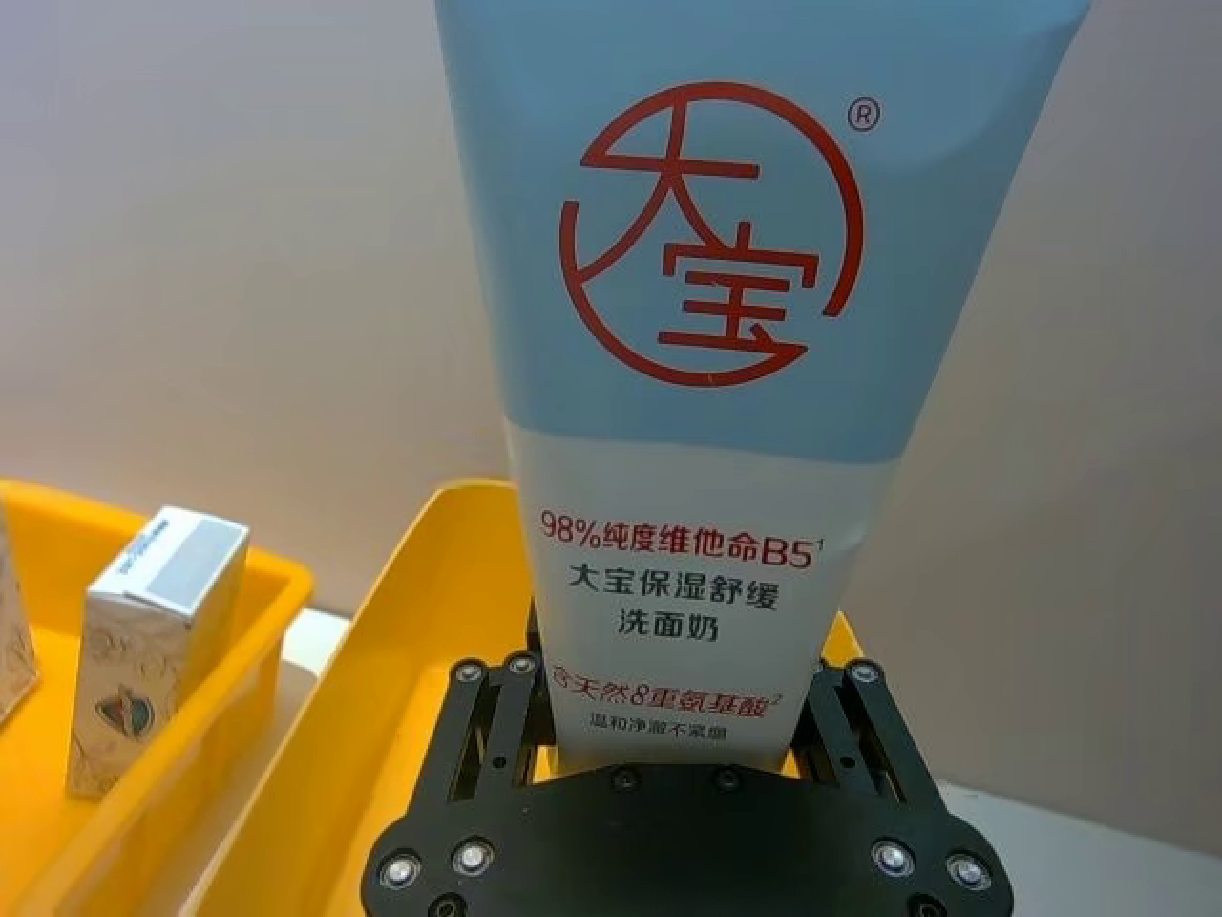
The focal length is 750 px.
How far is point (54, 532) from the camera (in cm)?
33.5
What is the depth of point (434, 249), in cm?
35.2
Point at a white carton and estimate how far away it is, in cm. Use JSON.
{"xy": [159, 610], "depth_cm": 25.4}
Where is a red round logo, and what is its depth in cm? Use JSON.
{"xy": [745, 281], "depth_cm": 7.8}
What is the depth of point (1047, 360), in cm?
35.2
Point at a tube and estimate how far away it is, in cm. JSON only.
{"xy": [736, 199], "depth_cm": 7.3}
